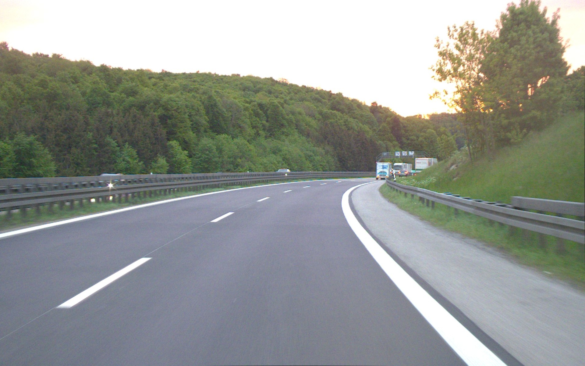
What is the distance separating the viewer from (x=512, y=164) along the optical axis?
4874 centimetres

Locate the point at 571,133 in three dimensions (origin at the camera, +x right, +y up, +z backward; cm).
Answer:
(1341, 219, -4991)

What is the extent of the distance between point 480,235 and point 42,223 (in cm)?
1120

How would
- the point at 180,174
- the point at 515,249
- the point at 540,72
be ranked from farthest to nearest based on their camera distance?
the point at 540,72
the point at 180,174
the point at 515,249

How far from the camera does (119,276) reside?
14.5 m

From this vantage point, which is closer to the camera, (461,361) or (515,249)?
(461,361)

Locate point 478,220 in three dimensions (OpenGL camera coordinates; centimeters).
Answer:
(457, -101, -2543)

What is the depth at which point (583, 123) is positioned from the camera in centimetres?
5361

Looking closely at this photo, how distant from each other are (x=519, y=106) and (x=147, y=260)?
145 feet

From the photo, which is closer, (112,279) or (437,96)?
(112,279)

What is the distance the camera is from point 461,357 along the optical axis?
857 cm

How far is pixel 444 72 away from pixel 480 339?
4701 centimetres

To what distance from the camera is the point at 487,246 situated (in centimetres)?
2109

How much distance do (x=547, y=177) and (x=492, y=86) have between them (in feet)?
60.7

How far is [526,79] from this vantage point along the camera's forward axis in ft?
189

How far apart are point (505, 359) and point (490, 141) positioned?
175 ft

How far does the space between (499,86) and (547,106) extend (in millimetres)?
2864

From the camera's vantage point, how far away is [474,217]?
25.8 metres

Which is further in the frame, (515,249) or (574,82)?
(574,82)

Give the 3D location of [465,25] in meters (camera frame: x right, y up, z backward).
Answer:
(9.54, 8.33, -57.06)

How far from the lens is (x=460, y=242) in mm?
22057

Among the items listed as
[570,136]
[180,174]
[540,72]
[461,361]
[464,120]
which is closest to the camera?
[461,361]

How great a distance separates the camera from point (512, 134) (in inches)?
2299
